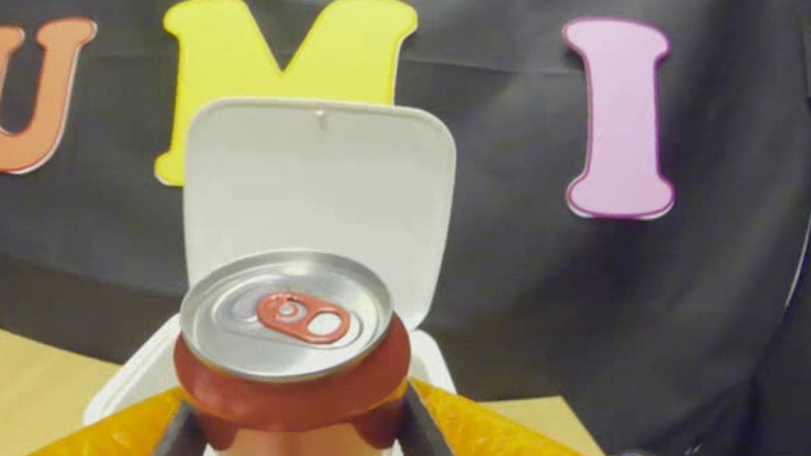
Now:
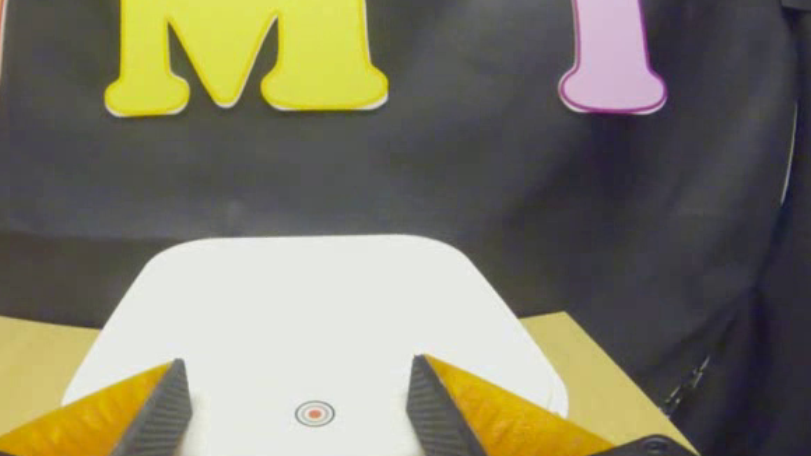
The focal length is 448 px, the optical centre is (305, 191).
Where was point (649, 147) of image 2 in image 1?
[655, 247]
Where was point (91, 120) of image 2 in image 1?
[142, 184]
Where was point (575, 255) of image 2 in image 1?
[572, 346]
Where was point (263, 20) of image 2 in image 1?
hidden
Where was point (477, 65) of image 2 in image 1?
[492, 166]
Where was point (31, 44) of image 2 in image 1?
[95, 106]
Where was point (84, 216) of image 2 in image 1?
[125, 266]
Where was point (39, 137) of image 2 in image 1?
[94, 191]
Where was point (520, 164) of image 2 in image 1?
[524, 260]
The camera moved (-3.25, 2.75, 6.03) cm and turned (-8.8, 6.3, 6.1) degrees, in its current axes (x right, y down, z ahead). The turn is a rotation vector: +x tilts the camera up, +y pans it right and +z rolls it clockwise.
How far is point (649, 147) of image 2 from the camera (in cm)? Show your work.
In image 1: (655, 247)
Lens distortion: too large to triangulate
Depth by eye ~ 48.1 cm
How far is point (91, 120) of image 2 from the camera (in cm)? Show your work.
In image 1: (142, 184)
Lens distortion: too large to triangulate
Depth by eye ~ 51.8 cm
